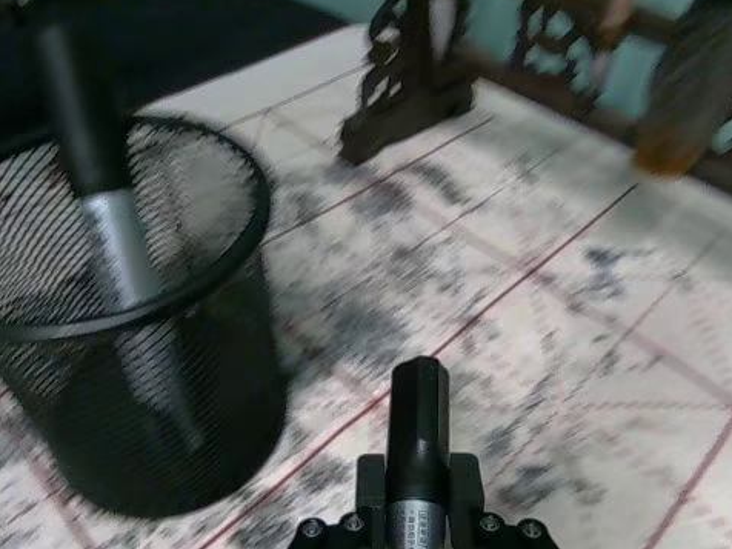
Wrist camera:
Where along the depth axis is the point at (220, 375), counting from the camera? 6.4 inches
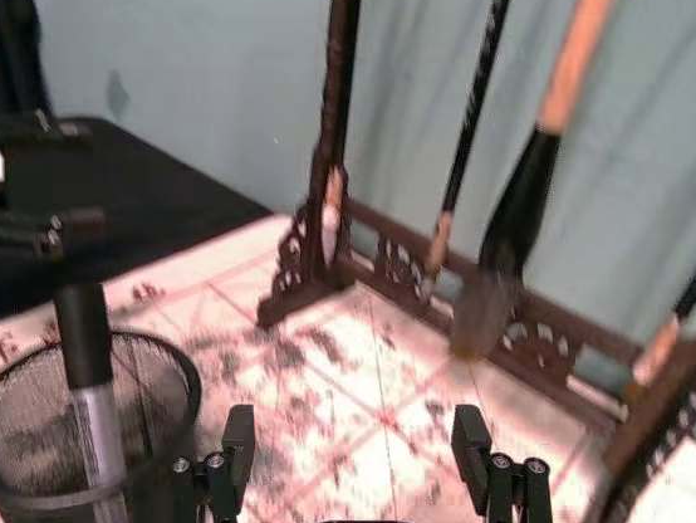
Where along the depth axis is the point at (309, 84), counting from the camera? 21.3 inches
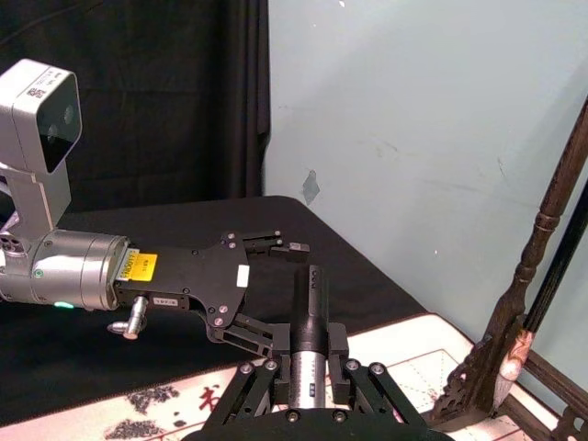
Where along the depth axis is the point at (20, 361), counting from the camera? 13.5 inches
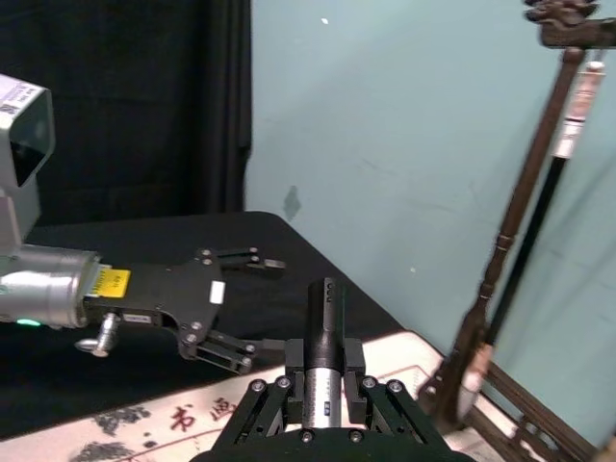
Where along the depth axis is the point at (228, 79), counting from the camera? 31.6 inches
